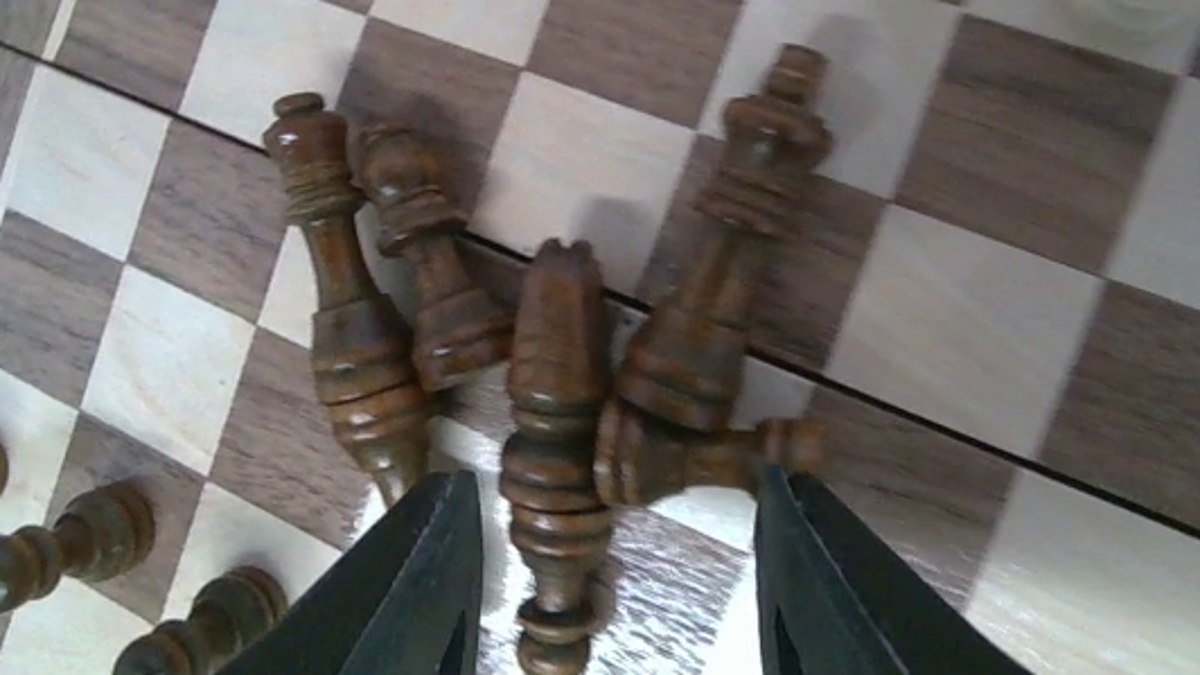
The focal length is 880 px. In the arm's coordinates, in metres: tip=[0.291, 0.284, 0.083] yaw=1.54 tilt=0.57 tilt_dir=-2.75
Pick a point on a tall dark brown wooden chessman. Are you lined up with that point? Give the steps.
Tall dark brown wooden chessman: at (463, 330)
Going straight down, the gripper lands at: (666, 474)
Offset right in the image ≈ -0.030 m
Offset up in the image ≈ 0.019 m
Image right, in the arm's axes = (cos(yaw), sin(yaw)) = (cos(1.54), sin(1.54)) = (0.031, 1.000)
Image up, in the arm's axes = (-sin(yaw), cos(yaw)) = (-1.000, 0.031)
Move = offset right · image right + offset up · image up = -0.030 · (0.031, 1.000) + 0.019 · (-1.000, 0.031) = (-0.020, -0.029) m
Target = tip + move = (0.291, 0.284) + (-0.020, -0.029) = (0.271, 0.255) m
Length of the move = √((-0.020)² + (-0.029)²) = 0.035 m
Lined up (within 0.02 m)? 0.035 ≥ 0.02, so no
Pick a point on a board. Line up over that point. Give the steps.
Board: at (1045, 308)
Going straight down, the gripper lands at: (666, 474)
Offset right in the image ≈ 0.051 m
Offset up in the image ≈ 0.023 m
Image right, in the arm's axes = (cos(yaw), sin(yaw)) = (cos(1.54), sin(1.54)) = (0.031, 1.000)
Image up, in the arm's axes = (-sin(yaw), cos(yaw)) = (-1.000, 0.031)
Move = offset right · image right + offset up · image up = 0.051 · (0.031, 1.000) + 0.023 · (-1.000, 0.031) = (-0.021, 0.052) m
Target = tip + move = (0.291, 0.284) + (-0.021, 0.052) = (0.270, 0.336) m
Length of the move = √((-0.021)² + 0.052²) = 0.056 m
Lined up already (within 0.02 m)? 0.056 ≥ 0.02, so no
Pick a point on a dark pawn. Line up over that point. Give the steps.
Dark pawn: at (163, 664)
Going straight down, the gripper lands at: (666, 474)
Offset right in the image ≈ -0.074 m
Offset up in the image ≈ -0.030 m
Image right, in the arm's axes = (cos(yaw), sin(yaw)) = (cos(1.54), sin(1.54)) = (0.031, 1.000)
Image up, in the arm's axes = (-sin(yaw), cos(yaw)) = (-1.000, 0.031)
Move = offset right · image right + offset up · image up = -0.074 · (0.031, 1.000) + (-0.030) · (-1.000, 0.031) = (0.028, -0.075) m
Target = tip + move = (0.291, 0.284) + (0.028, -0.075) = (0.319, 0.209) m
Length of the move = √(0.028² + (-0.075)²) = 0.080 m
Lined up already (within 0.02 m)? 0.080 ≥ 0.02, so no
